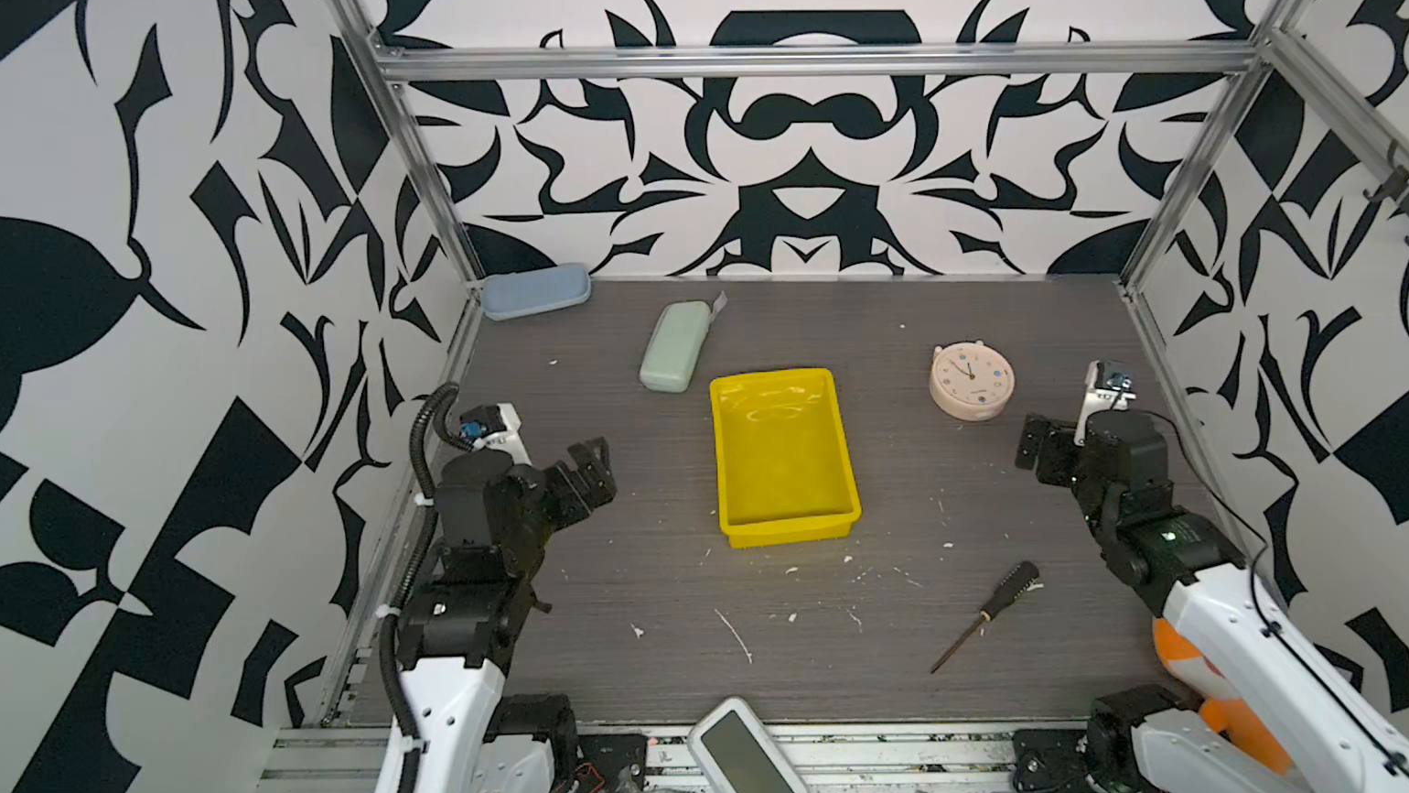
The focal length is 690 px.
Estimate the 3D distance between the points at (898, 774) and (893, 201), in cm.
82.2
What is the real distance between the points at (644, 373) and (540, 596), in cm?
44.8
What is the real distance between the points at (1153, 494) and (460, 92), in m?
1.02
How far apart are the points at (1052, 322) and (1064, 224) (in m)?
0.17
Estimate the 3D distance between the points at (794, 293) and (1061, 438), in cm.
60.1
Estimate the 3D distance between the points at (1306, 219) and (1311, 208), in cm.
1.5
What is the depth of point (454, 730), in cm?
47.4
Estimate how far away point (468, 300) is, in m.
1.28
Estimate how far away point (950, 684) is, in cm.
81.4
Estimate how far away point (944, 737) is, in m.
0.79
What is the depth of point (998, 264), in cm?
125.8
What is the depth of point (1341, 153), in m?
0.79
